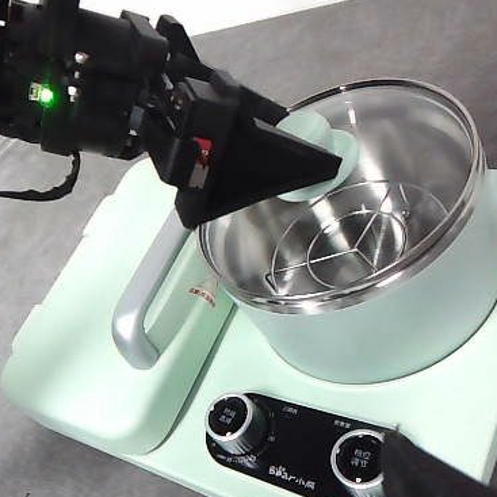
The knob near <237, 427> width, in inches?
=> About 1.5 inches
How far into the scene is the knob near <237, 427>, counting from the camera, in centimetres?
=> About 36.4 centimetres
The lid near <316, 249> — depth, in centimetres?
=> About 38.1 centimetres
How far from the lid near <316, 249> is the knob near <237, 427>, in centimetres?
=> About 12.0 centimetres
